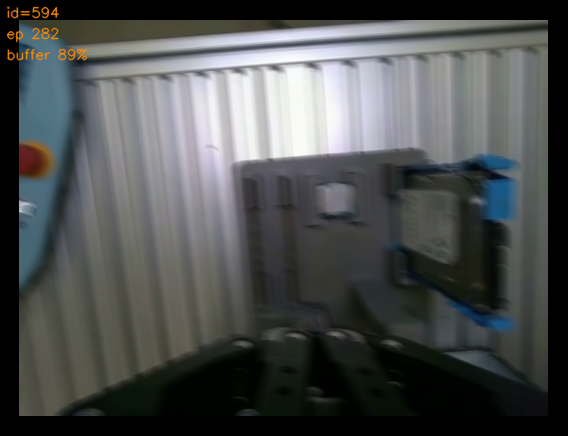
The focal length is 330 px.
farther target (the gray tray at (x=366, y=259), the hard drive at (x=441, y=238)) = The gray tray.
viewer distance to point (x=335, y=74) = 35.1 centimetres.
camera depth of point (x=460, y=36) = 34.8 centimetres.
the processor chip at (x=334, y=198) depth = 34.8 centimetres.
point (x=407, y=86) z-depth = 35.4 centimetres.
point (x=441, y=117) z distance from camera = 35.9 centimetres.
